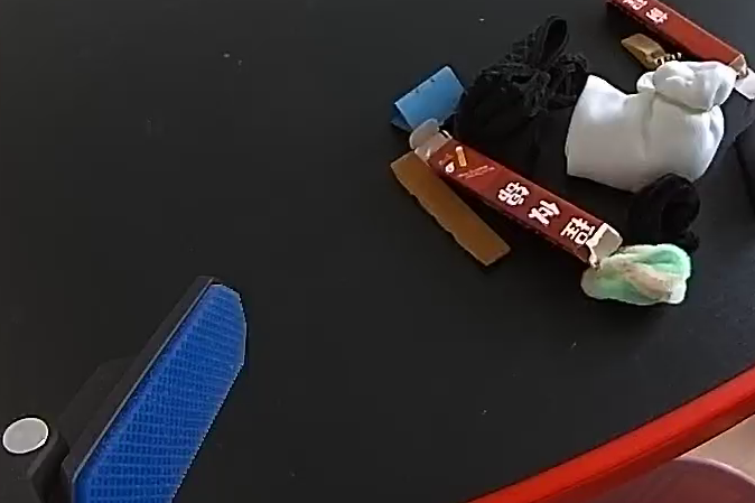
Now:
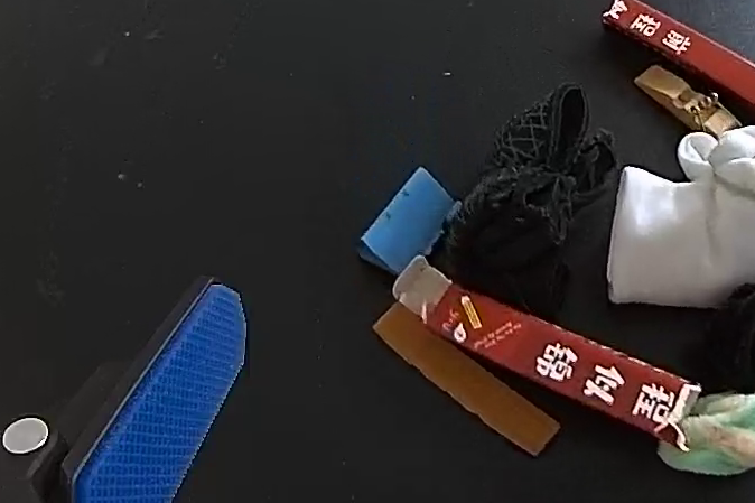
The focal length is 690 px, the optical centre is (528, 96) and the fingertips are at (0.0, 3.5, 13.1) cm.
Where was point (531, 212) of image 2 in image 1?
[513, 87]
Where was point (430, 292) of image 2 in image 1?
[435, 144]
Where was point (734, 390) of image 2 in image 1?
[645, 242]
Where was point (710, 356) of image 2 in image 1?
[633, 222]
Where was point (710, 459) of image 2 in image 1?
[617, 287]
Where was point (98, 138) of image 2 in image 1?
[210, 33]
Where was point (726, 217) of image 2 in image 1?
[658, 119]
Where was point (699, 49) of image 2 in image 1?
[673, 22]
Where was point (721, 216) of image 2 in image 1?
[655, 117]
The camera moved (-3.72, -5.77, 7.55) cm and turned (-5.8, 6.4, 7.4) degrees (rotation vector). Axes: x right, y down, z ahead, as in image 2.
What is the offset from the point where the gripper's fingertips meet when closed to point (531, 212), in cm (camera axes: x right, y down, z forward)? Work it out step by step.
Same point in image 1: (513, 87)
Lens distortion: small
With the camera's turn undone = (513, 87) rotated by (5.8, -6.4, -7.4) degrees = (430, 24)
Parallax in y = 24 − 212 = -188 px
Pixels from centre = 24 − 96 = -72 px
Depth = (focal length × move down − pixels from centre × move ahead) ÷ parallax = (690 × (-5.77) − (-72) × 7.55) ÷ (-188) = (-3981.3 − (-543.6)) ÷ (-188) = -3437.7 ÷ (-188) = 18.3 cm
Right of the camera = (x − centre x) × depth ÷ focal length = (531 − 528) × 18.3 ÷ 690 = 0.1 cm
Down from the camera = (y − centre y) × depth ÷ focal length = (212 − 96) × 18.3 ÷ 690 = 3.1 cm
From the fingertips = (right, down, depth) − fingertips = (0.1, 3.1, 18.3) − (0.0, 3.5, 13.1) = (0.1, -0.4, 5.2) cm
If I closed now, would that point be between the fingertips? no
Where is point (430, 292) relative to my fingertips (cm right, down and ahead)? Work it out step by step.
Same point in image 1: (435, 144)
Lens distortion: small
With the camera's turn undone = (435, 144) rotated by (5.8, -6.4, -7.4) degrees = (358, 91)
Parallax in y = 91 − 292 = -201 px
Pixels from centre = 91 − 96 = -5 px
Depth = (focal length × move down − pixels from centre × move ahead) ÷ parallax = (690 × (-5.77) − (-5) × 7.55) ÷ (-201) = (-3981.3 − (-37.75)) ÷ (-201) = -3943.55 ÷ (-201) = 19.6 cm
Right of the camera ≈ -2.9 cm
Down from the camera ≈ 5.8 cm
From the fingertips = (right, down, depth) − fingertips = (-2.9, 5.8, 19.6) − (0.0, 3.5, 13.1) = (-2.9, 2.3, 6.5) cm
If I closed now, would that point be between the fingertips? no
